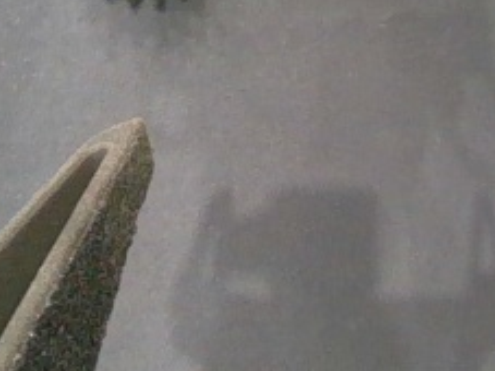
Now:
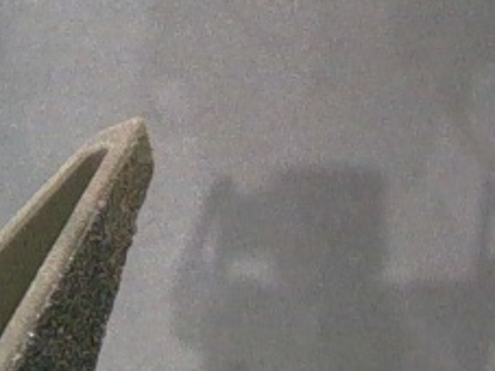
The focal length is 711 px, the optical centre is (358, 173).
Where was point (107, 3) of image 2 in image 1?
[112, 76]
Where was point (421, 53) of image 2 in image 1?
[417, 122]
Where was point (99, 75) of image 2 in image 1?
hidden
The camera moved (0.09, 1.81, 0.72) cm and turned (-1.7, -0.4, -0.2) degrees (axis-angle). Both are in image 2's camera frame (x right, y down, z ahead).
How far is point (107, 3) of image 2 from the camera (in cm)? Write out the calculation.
Same point in image 1: (112, 76)
Lens distortion: small
Corrected for the turn = (112, 76) rotated by (1.7, 0.4, 0.2) degrees = (117, 54)
Shift in y = 54 − 3 = 51 px
Pixels from centre = 54 − 173 = -119 px
Depth = (focal length × move down − pixels from centre × move ahead) ÷ shift = (711 × 1.81 − (-119) × 0.72) ÷ 51 = (1286.91 − (-85.68)) ÷ 51 = 1372.59 ÷ 51 = 26.9 cm
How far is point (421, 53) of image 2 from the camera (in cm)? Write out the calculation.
Same point in image 1: (417, 122)
Lens distortion: small
Corrected for the turn = (417, 122) rotated by (1.7, 0.4, 0.2) degrees = (422, 101)
Shift in y = 101 − 53 = 48 px
Pixels from centre = 101 − 173 = -72 px
Depth = (focal length × move down − pixels from centre × move ahead) ÷ shift = (711 × 1.81 − (-72) × 0.72) ÷ 48 = (1286.91 − (-51.84)) ÷ 48 = 1338.75 ÷ 48 = 27.9 cm
